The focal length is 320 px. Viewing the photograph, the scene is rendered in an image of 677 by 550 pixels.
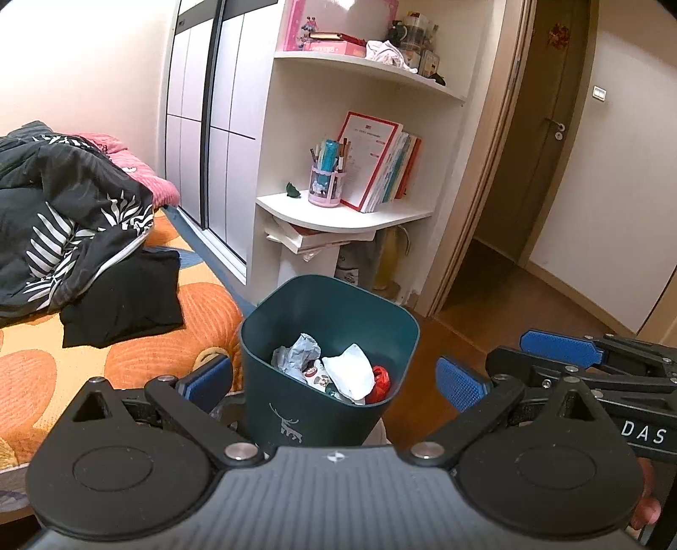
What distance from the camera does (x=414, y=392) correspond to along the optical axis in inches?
36.14

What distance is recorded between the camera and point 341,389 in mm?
487

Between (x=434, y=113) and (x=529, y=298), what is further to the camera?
(x=529, y=298)

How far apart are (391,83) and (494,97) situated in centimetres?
34.8

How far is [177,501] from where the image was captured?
0.135 feet

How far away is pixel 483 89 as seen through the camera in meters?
0.789

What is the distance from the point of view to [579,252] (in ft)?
5.339

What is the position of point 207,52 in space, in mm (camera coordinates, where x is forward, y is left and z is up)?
(890, 484, 872)

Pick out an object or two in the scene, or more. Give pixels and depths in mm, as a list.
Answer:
- folded black garment [123, 300]: 410 mm

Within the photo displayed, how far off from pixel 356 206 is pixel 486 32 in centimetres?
74.5

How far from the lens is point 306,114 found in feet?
2.623

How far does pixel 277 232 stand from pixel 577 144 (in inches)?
74.38

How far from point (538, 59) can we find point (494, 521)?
237.5cm

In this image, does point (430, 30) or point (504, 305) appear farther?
point (504, 305)

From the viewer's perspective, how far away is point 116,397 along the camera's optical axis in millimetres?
75

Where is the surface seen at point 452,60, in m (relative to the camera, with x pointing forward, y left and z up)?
(0.790, -0.377, 0.722)

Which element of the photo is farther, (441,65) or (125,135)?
(125,135)

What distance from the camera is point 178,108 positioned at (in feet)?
3.868
